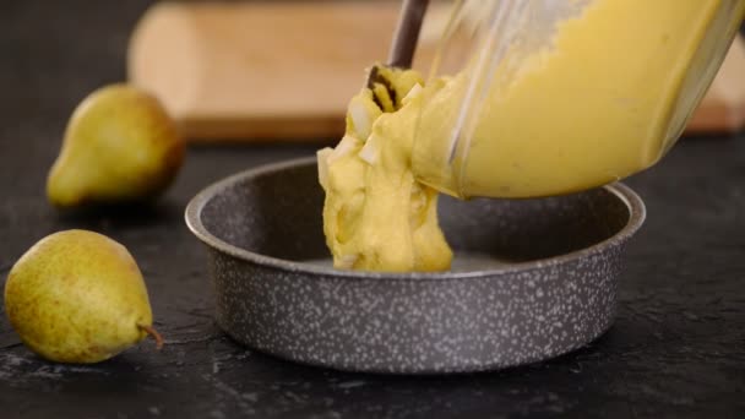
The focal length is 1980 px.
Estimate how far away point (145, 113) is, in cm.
126.5
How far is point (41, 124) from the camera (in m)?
1.548
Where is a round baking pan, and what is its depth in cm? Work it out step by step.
Pixel: (414, 313)
Edge pixels: (208, 268), (616, 283)
Size in pixels = sqrt((616 - 208)^2 + (283 - 268)^2) = 408 px
Physical size ≈ 19.7 cm
Depth = focal length * physical size / size in pixels = 1980 * 19.7 / 408 = 95.6 cm
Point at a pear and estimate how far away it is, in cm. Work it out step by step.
Pixel: (115, 150)
Edge pixels: (48, 197), (167, 114)
Size in pixels = sqrt((167 - 48)^2 + (197 - 114)^2) = 145 px
Physical size ≈ 9.3 cm
Depth = focal length * physical size / size in pixels = 1980 * 9.3 / 145 = 127.0 cm
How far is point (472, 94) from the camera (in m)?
0.930
